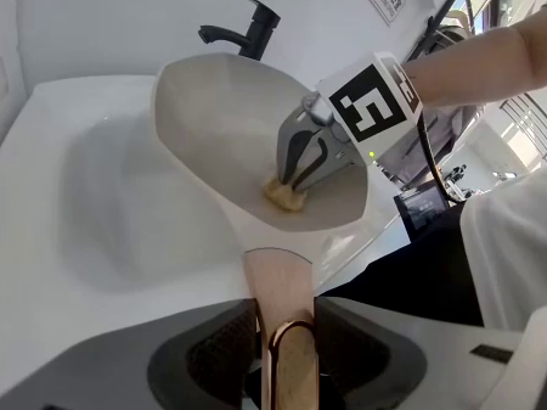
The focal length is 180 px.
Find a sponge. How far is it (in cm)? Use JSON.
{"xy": [278, 194], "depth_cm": 25.9}
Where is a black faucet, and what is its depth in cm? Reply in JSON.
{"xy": [252, 44], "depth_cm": 24.7}
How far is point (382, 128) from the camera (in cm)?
13.5
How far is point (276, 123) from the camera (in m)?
0.324
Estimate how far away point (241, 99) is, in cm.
29.1
